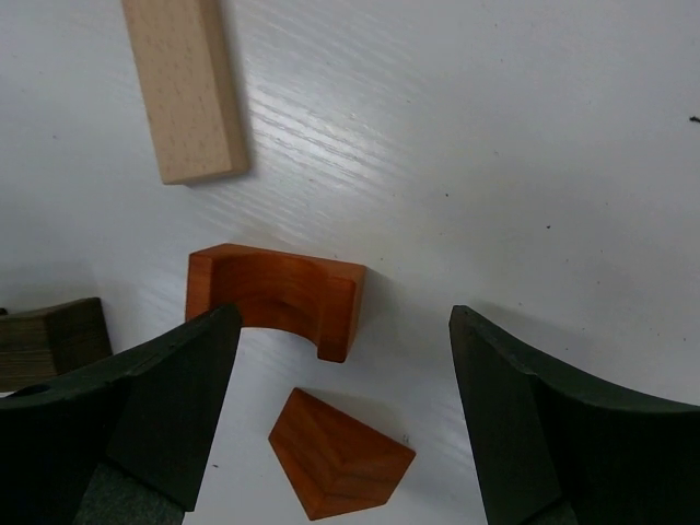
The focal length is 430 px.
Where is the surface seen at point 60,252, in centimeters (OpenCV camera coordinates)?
(-13.2, -0.3, 18.7)

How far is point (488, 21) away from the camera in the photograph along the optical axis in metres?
0.149

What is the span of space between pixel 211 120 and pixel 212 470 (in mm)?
153

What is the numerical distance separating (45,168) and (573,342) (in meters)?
0.228

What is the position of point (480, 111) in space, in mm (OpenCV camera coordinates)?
(44, -53, 154)

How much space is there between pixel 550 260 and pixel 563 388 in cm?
9.2

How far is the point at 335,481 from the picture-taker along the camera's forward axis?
155mm

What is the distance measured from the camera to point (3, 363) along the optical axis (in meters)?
0.167

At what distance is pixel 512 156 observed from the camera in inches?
6.09

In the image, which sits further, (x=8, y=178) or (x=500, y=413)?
(x=8, y=178)

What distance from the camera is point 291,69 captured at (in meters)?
0.161

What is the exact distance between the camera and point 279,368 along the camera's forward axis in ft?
0.594

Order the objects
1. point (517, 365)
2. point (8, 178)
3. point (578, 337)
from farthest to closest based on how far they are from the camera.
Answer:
point (8, 178) > point (578, 337) > point (517, 365)

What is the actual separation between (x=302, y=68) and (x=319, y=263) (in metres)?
0.073

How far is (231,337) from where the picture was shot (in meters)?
0.143

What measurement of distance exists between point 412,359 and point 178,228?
0.110 metres

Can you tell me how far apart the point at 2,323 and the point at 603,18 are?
0.246 m

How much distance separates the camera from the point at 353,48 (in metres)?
0.156

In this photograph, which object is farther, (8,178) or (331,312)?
(8,178)

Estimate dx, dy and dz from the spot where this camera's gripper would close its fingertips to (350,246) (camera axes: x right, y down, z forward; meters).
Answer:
(0.002, -0.024, 0.019)

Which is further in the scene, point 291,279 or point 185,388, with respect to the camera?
point 291,279

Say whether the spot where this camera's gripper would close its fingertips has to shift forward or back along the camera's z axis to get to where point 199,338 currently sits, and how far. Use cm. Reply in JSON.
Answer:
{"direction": "back", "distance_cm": 3.5}

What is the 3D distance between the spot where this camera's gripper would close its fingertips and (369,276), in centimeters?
2.6

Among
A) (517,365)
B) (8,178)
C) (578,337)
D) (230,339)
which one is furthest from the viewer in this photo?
(8,178)

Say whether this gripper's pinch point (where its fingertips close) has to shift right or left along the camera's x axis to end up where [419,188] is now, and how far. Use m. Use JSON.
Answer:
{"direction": "right", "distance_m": 0.028}

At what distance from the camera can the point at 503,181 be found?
15.7cm

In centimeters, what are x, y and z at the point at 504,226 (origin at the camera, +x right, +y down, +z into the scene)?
(5.4, -1.2, 15.9)
